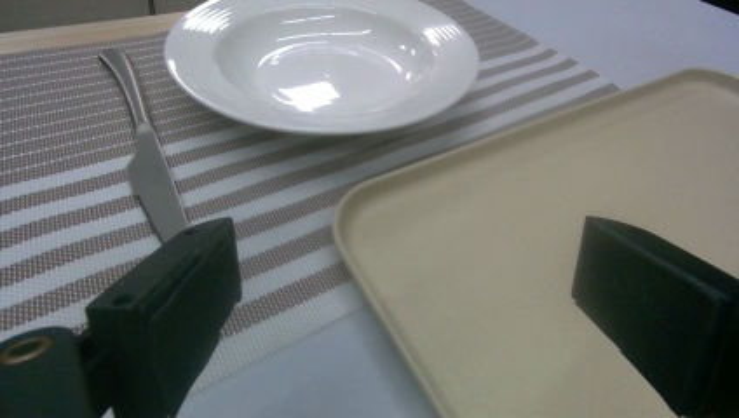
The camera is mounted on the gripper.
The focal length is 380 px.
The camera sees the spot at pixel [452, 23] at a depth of 29 centimeters.
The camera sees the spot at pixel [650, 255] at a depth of 7 centimeters.
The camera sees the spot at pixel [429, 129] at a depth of 26 centimeters.
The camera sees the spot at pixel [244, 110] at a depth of 21 centimeters.
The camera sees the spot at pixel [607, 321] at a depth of 8 centimeters.
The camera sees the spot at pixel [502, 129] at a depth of 26 centimeters.
